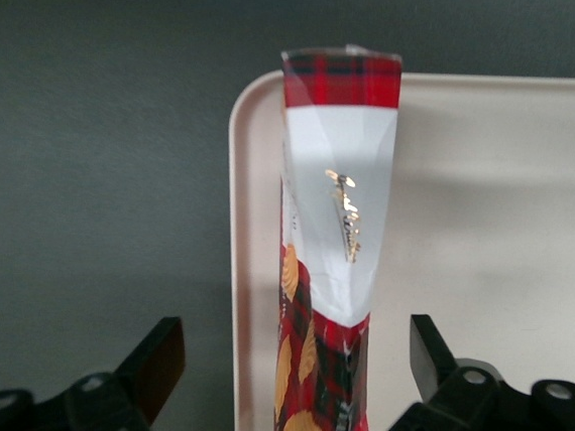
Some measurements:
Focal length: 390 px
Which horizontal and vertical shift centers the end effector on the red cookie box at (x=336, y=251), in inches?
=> Right 0.6 inches; up 1.6 inches
